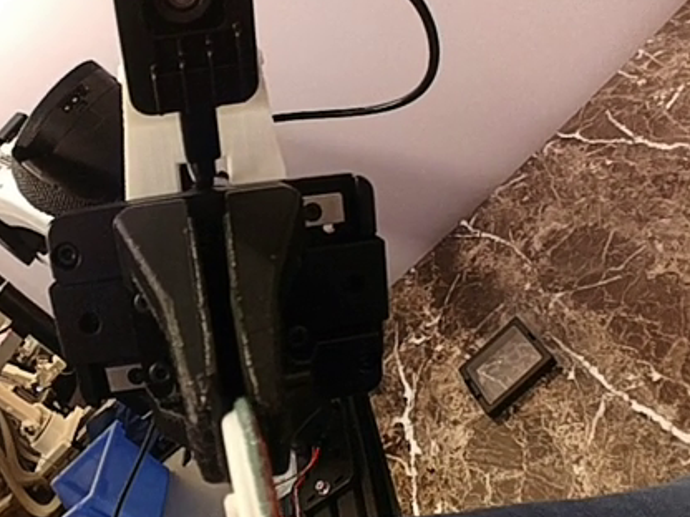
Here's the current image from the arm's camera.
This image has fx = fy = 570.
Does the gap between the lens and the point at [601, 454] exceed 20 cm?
Yes

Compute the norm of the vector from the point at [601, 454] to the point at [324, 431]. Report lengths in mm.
Close to 298 mm.

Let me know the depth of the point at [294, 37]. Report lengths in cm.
Depth: 60.0 cm.

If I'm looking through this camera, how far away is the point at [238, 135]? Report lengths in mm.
It's roughly 168 mm from the lens.

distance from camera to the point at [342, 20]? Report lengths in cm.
60.1 cm or so.

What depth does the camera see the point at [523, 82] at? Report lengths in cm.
Approximately 64.1 cm.

